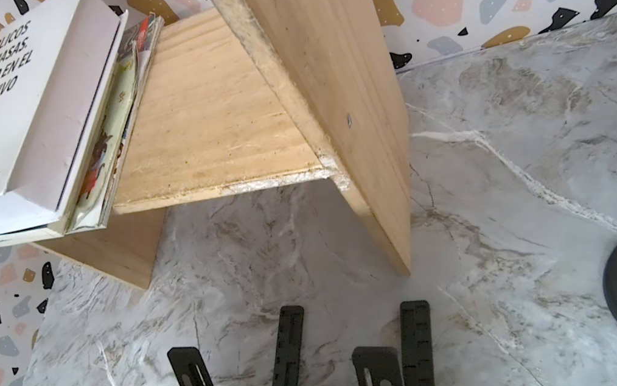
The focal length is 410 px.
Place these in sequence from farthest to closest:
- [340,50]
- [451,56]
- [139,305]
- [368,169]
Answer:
[139,305]
[451,56]
[368,169]
[340,50]

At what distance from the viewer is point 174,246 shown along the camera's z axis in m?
0.610

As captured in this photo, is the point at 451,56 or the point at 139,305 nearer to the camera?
the point at 451,56

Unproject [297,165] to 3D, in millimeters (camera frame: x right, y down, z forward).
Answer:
(-8, -16, 286)

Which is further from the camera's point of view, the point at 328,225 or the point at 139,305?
the point at 139,305

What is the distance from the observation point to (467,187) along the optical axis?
45.8 centimetres

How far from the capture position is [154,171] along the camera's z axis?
1.158 ft

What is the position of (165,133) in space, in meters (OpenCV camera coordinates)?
(-0.127, -0.047, 0.369)

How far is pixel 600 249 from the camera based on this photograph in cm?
37.6

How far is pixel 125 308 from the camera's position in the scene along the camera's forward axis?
597mm

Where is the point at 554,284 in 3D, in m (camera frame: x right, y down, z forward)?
(0.228, 0.080, 0.378)

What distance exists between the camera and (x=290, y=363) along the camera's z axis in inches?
17.39

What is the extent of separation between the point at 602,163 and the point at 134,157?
445 millimetres

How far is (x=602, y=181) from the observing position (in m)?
0.403

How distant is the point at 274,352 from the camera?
1.519ft

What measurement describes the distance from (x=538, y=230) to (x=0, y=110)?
1.672 feet

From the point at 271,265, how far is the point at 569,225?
1.075 ft

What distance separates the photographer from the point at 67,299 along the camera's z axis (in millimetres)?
663

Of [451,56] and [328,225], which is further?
[451,56]

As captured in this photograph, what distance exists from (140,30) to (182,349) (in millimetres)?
319

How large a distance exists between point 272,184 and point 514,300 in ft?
0.848

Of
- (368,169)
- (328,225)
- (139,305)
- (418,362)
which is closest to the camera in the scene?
(368,169)

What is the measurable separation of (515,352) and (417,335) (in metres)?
0.088
